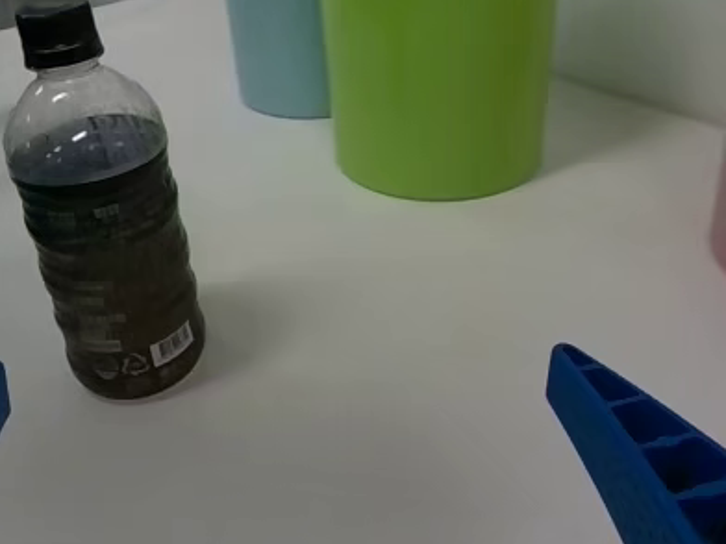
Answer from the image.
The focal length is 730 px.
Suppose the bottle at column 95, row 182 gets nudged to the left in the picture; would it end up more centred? no
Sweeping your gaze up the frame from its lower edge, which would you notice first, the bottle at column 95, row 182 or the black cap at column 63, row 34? the bottle
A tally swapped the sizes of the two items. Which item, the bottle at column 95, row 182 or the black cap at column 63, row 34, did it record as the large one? the black cap
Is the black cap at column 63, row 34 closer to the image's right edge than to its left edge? no
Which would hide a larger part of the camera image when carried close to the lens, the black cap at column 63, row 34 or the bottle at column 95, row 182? the bottle
